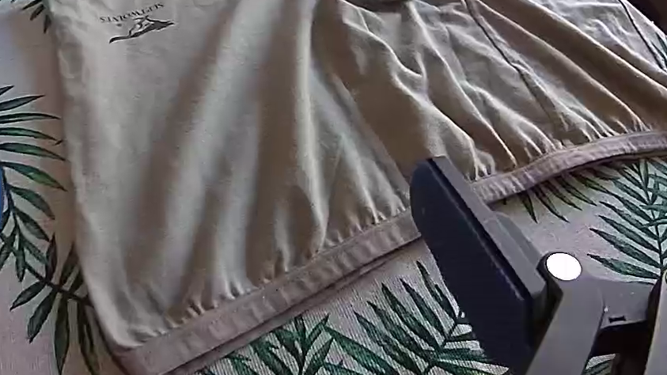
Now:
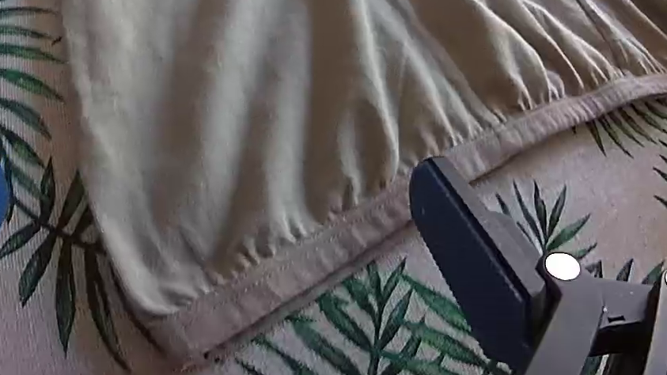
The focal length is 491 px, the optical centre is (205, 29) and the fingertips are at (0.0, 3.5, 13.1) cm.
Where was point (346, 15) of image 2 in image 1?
[291, 115]
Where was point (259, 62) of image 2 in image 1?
[217, 157]
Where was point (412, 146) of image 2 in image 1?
[338, 224]
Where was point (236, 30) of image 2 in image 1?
[200, 131]
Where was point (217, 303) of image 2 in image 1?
[170, 341]
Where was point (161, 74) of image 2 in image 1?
[139, 168]
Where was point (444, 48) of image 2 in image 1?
[379, 138]
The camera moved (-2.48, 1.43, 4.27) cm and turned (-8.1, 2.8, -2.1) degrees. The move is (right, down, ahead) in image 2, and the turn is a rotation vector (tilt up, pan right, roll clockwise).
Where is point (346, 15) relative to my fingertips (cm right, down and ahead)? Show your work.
In image 1: (291, 115)
Lens distortion: small
Without the rotation = (291, 115) rotated by (8.1, -2.8, 2.1) degrees = (263, 47)
Disparity in x = 263 − 346 = -83 px
Pixels from centre = 263 − 205 = 58 px
Depth = (focal length × move right − pixels from centre × move ahead) ÷ disparity = (491 × (-2.48) − 58 × 4.27) ÷ (-83) = (-1217.68 − 247.66) ÷ (-83) = -1465.34 ÷ (-83) = 17.7 cm
Right of the camera = (x − centre x) × depth ÷ focal length = (346 − 205) × 17.7 ÷ 491 = 5.1 cm
Down from the camera = (y − centre y) × depth ÷ focal length = (15 − 29) × 17.7 ÷ 491 = -0.5 cm
From the fingertips = (right, down, depth) − fingertips = (5.1, -0.5, 17.7) − (0.0, 3.5, 13.1) = (5.1, -4.0, 4.6) cm
Would closing now pinch that exact spot? no
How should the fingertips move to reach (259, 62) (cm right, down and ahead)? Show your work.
In image 1: (217, 157)
Lens distortion: small
Without the rotation = (217, 157) rotated by (8.1, -2.8, 2.1) degrees = (190, 85)
Disparity in x = 190 − 259 = -69 px
Pixels from centre = 190 − 205 = -15 px
Depth = (focal length × move right − pixels from centre × move ahead) ÷ disparity = (491 × (-2.48) − (-15) × 4.27) ÷ (-69) = (-1217.68 − (-64.05)) ÷ (-69) = -1153.63 ÷ (-69) = 16.7 cm
Right of the camera = (x − centre x) × depth ÷ focal length = (259 − 205) × 16.7 ÷ 491 = 1.8 cm
Down from the camera = (y − centre y) × depth ÷ focal length = (62 − 29) × 16.7 ÷ 491 = 1.1 cm
From the fingertips = (right, down, depth) − fingertips = (1.8, 1.1, 16.7) − (0.0, 3.5, 13.1) = (1.8, -2.4, 3.6) cm
Would closing now pinch that exact spot? no
